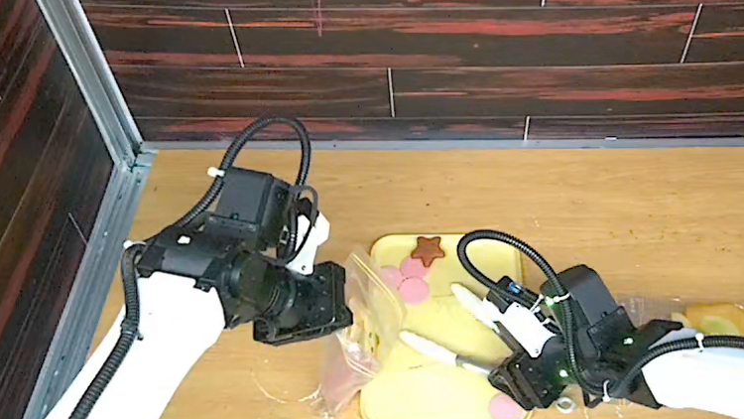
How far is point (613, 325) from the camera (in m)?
0.75
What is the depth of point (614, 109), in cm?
119.3
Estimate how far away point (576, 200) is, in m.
1.15
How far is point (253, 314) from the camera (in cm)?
66.0
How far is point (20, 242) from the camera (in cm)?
95.9
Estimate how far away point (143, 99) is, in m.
1.18
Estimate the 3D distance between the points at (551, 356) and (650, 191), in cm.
44.2
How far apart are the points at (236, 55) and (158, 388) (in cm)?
70.5
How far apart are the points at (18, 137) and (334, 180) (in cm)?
44.6
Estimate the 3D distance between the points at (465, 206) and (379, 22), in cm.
30.6
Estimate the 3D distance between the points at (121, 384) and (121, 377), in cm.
0.5
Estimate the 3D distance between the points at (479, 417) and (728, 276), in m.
0.43
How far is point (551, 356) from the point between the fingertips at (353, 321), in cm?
22.5
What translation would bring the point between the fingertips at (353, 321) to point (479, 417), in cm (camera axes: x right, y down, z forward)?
14.6, 13.7, 11.0
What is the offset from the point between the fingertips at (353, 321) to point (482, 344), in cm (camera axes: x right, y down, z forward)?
15.3, 5.5, 16.8
